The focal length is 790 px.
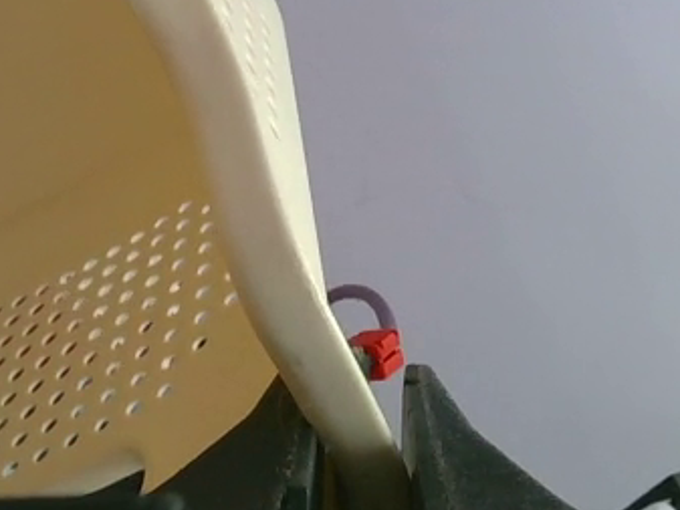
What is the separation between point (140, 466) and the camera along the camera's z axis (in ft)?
0.613

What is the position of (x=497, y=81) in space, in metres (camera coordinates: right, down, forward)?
(0.172, -0.189, 0.857)

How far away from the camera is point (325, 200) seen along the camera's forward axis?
88.4 cm

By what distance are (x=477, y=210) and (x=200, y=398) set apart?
712 mm

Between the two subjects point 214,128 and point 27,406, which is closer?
point 214,128

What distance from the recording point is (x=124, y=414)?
0.660ft

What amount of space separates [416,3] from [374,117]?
12.9 cm

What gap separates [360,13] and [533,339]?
411mm

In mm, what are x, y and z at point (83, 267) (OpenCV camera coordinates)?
(-82, 4, 255)

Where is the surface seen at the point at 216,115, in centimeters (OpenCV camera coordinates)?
(-1.5, -1.8, 10.1)

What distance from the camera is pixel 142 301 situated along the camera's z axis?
0.233m

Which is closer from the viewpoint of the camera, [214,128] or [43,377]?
[214,128]

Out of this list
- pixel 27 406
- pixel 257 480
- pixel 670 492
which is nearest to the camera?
pixel 257 480

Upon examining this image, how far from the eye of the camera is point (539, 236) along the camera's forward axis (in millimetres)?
879

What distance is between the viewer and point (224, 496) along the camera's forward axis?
8.0 centimetres

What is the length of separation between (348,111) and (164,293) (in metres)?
0.660

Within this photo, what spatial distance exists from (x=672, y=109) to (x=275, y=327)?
863 millimetres

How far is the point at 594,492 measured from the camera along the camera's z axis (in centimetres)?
92.2

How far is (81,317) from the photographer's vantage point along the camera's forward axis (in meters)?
0.236

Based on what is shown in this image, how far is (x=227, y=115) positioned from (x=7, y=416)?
151 mm

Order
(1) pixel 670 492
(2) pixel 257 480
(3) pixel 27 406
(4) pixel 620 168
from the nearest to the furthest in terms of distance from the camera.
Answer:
1. (2) pixel 257 480
2. (3) pixel 27 406
3. (1) pixel 670 492
4. (4) pixel 620 168

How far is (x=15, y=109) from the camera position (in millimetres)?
269

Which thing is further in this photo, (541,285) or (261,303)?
(541,285)
